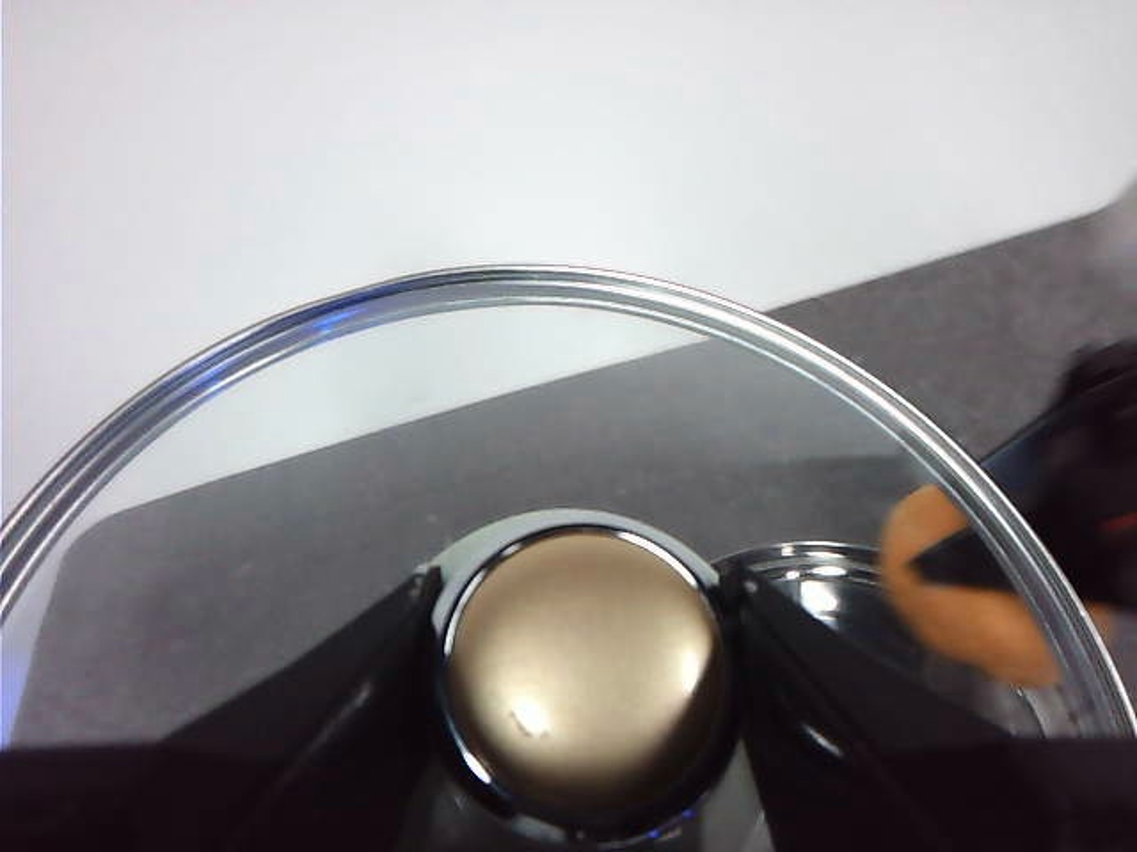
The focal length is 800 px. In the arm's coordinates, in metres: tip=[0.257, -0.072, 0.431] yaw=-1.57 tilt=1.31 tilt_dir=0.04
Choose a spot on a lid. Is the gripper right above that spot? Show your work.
Lid: at (535, 293)
Where the gripper would land: below the image
Gap right in the image ≈ -0.009 m
Gap up in the image ≈ 0.083 m
Image right, in the arm's axes = (cos(yaw), sin(yaw)) = (cos(-1.57), sin(-1.57)) = (0.001, -1.000)
Image up, in the arm's axes = (-sin(yaw), cos(yaw)) = (1.000, 0.001)
Move = gap right × image right + gap up × image up = -0.009 × (0.001, -1.000) + 0.083 × (1.000, 0.001) = (0.083, 0.009) m
Target = tip + move = (0.257, -0.072) + (0.083, 0.009) = (0.340, -0.063) m
Length of the move = √(0.083² + 0.009²) = 0.083 m
Lined up (within 0.02 m)? 0.083 ≥ 0.02, so no
